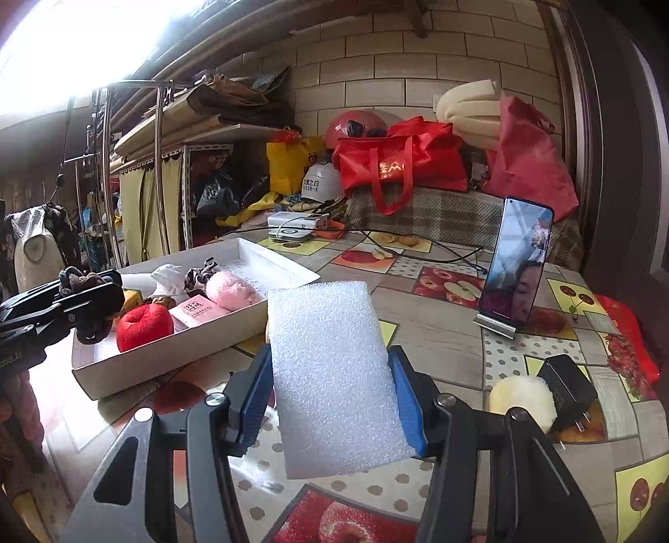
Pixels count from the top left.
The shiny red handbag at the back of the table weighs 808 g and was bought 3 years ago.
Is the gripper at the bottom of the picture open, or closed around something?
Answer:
Closed around something
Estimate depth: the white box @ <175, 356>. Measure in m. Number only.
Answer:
0.199
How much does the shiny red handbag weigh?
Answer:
808 g
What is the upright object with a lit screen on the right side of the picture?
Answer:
Phone
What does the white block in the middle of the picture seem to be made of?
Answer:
White foam
